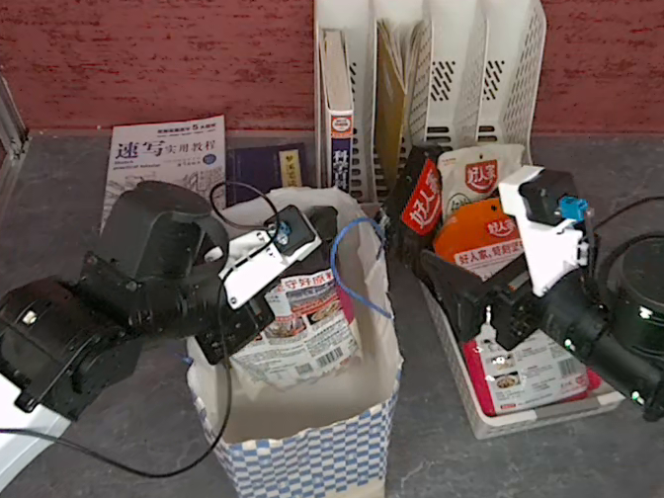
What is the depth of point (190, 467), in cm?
49.2
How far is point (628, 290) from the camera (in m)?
0.441
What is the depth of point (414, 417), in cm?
92.0
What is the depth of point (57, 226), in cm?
112.8
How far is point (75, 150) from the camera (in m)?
1.215
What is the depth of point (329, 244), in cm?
64.7
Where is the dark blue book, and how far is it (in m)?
(247, 170), 1.171 m
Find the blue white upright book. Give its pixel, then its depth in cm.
(339, 98), 93.4 cm
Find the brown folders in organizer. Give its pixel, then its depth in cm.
(401, 76), 98.6 cm
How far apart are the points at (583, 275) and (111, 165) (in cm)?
84.3
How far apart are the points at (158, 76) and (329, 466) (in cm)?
72.2
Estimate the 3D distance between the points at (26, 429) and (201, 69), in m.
0.825
